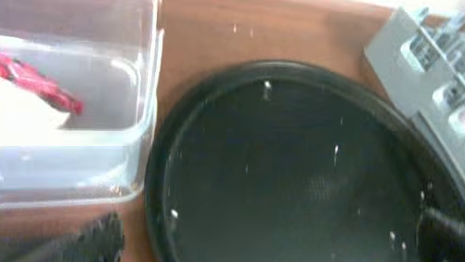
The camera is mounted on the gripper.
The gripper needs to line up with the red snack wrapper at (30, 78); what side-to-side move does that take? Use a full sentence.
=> The side-to-side move that centers the gripper on the red snack wrapper at (30, 78) is 0.210 m left.
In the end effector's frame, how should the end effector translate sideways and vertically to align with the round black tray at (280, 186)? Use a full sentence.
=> The alignment correction needed for the round black tray at (280, 186) in the gripper's frame is 0.010 m right and 0.132 m down.
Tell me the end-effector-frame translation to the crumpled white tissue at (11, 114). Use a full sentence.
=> In the end effector's own frame, reaching the crumpled white tissue at (11, 114) takes a move of 0.212 m left, 0.031 m down and 0.149 m forward.
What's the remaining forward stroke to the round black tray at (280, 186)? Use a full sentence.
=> Ignoring sideways offset, the round black tray at (280, 186) is ahead of the fingertips along the gripper's axis by 0.187 m.
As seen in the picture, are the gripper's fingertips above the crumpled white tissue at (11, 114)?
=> No.
